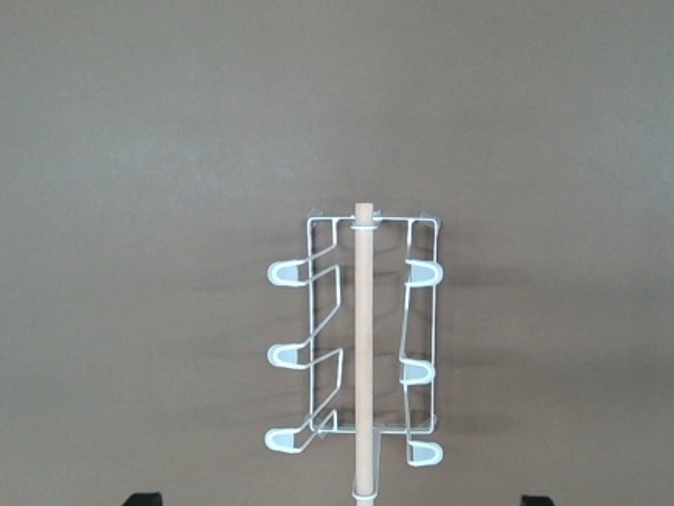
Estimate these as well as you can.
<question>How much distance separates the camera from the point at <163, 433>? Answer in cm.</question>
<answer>Roughly 66.4 cm.</answer>
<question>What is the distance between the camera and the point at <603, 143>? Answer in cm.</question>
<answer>Roughly 59.1 cm.</answer>
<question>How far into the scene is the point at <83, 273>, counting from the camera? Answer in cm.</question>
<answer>Roughly 65.9 cm.</answer>
